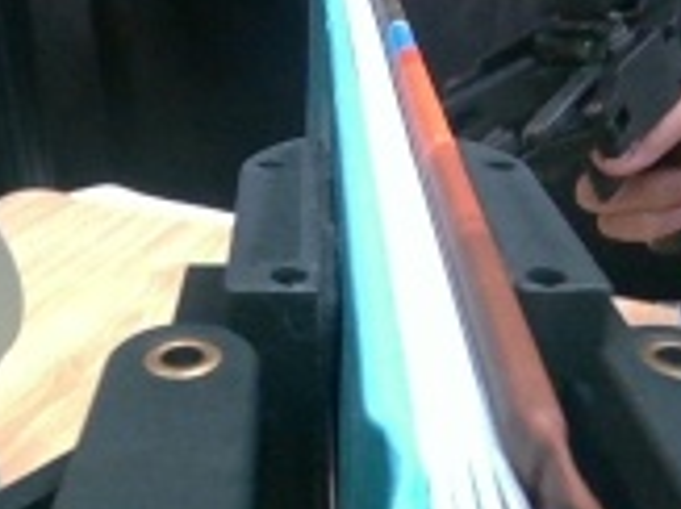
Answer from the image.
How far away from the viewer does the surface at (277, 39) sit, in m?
About 1.434 m.
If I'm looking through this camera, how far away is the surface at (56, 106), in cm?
About 160.8 cm.
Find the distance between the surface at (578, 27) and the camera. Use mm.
About 364 mm.
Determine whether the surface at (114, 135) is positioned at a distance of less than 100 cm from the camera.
No.
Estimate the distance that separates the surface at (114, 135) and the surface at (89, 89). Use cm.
About 9.6 cm.
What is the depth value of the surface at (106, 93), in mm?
About 1634 mm.
